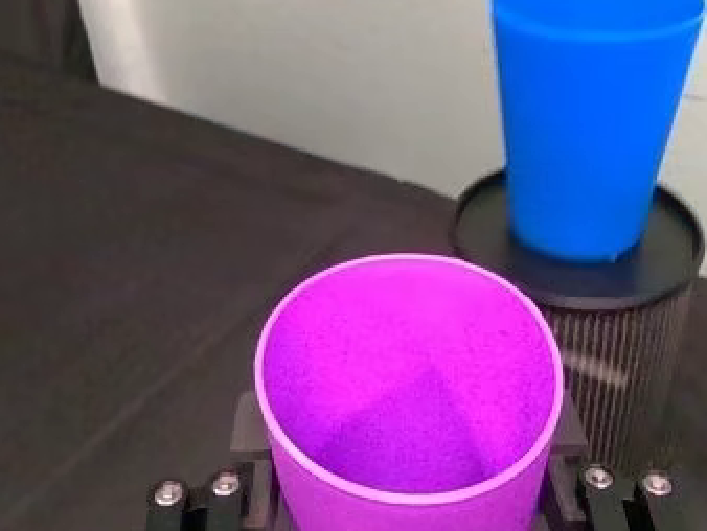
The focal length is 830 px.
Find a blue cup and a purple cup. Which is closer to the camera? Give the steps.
Blue cup: pixel (595, 42), depth ≈ 21.9 cm
Purple cup: pixel (404, 366), depth ≈ 16.1 cm
Comparison: 16.1 < 21.9
Closer: purple cup
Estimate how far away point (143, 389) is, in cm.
35.7
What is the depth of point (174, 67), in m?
1.010
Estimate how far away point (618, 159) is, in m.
0.240
